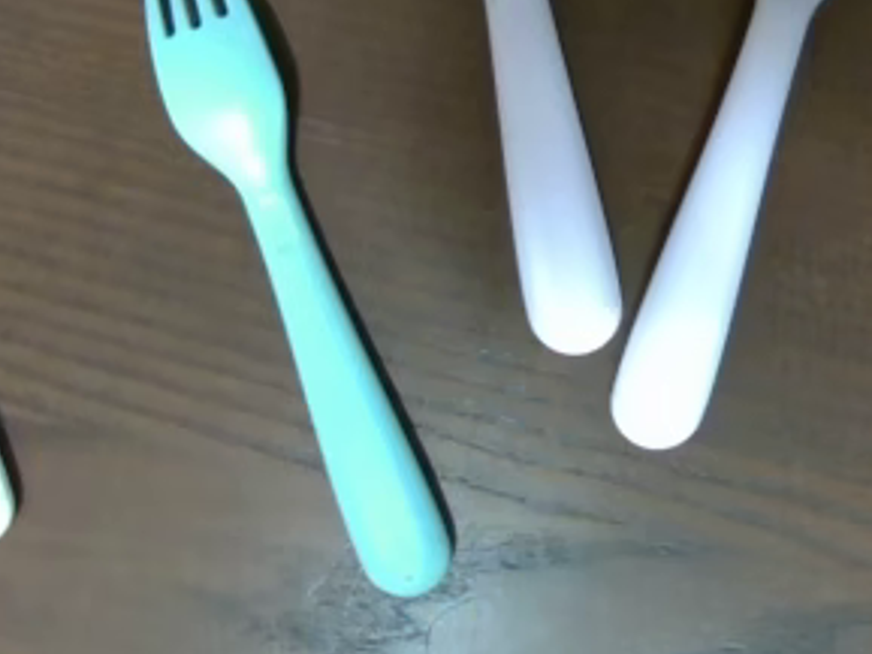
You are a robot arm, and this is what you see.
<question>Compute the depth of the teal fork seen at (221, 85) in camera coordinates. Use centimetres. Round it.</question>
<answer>21 cm</answer>
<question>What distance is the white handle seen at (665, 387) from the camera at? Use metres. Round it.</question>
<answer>0.23 m</answer>
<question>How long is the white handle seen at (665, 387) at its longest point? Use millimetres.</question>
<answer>103 mm</answer>
